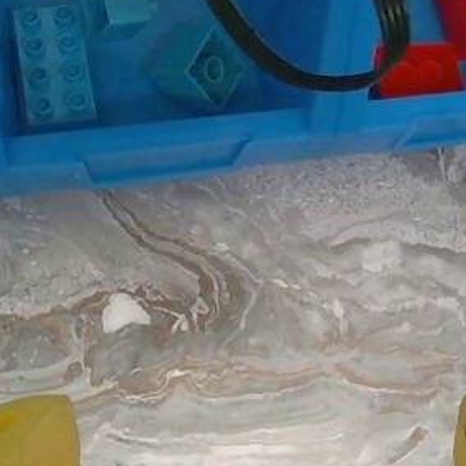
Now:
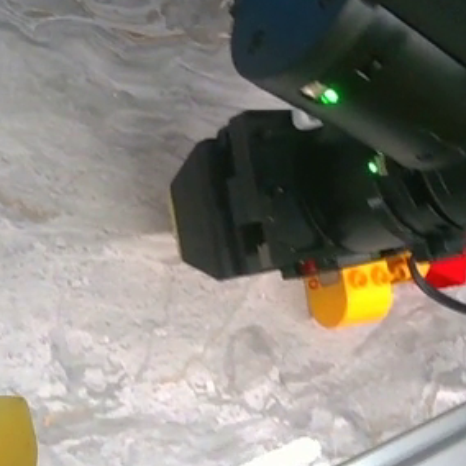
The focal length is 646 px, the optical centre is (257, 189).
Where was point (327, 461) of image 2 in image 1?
out of view
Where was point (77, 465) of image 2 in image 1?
out of view
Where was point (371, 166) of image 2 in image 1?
out of view
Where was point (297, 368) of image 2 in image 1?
out of view
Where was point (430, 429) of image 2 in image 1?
out of view
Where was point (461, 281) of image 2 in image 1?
out of view
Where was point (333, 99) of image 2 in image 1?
out of view
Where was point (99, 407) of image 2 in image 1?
out of view
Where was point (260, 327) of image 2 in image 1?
out of view
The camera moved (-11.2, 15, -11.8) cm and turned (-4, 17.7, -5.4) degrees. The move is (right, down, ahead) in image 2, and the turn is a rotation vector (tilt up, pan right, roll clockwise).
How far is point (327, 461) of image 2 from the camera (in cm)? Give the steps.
In image 1: out of view, so can't triangulate
Depth by eye ~ 35.7 cm
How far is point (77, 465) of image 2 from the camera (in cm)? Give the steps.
In image 1: out of view, so can't triangulate
Depth by eye ~ 29.3 cm
